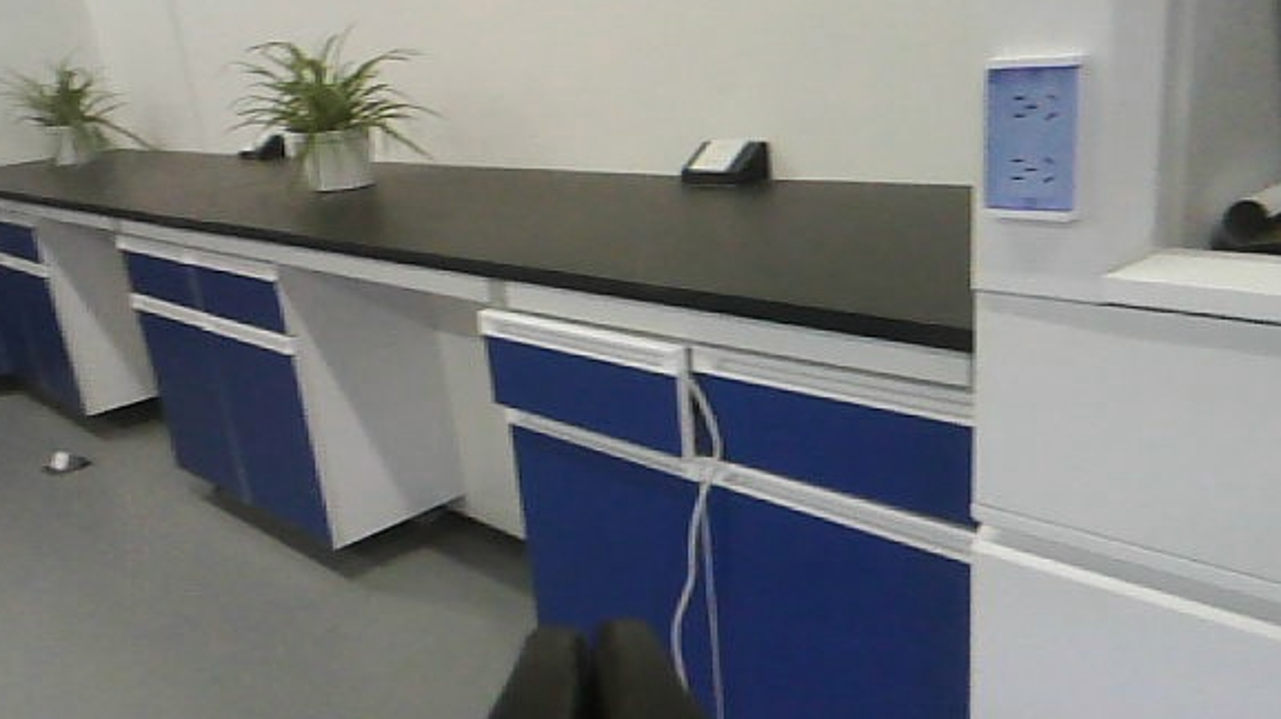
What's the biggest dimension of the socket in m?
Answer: In real life, the socket is about 0.11 m long.
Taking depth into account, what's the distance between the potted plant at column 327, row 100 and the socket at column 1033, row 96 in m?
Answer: The 3D distance between the potted plant at column 327, row 100 and the socket at column 1033, row 96 comes to 1.85 m.
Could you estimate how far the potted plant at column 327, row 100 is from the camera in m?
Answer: Along the camera's viewing axis, the potted plant at column 327, row 100 is 2.34 m out.
